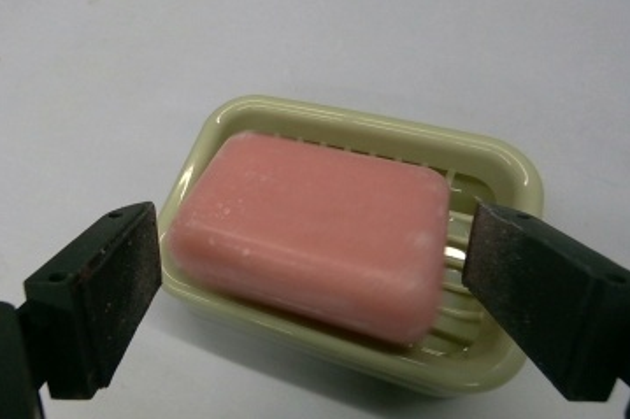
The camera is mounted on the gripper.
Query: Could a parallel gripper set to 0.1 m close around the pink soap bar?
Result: Yes
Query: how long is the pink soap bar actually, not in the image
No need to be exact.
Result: I'd say 0.08 m.
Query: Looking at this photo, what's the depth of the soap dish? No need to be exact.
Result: 0.10 m from the camera.
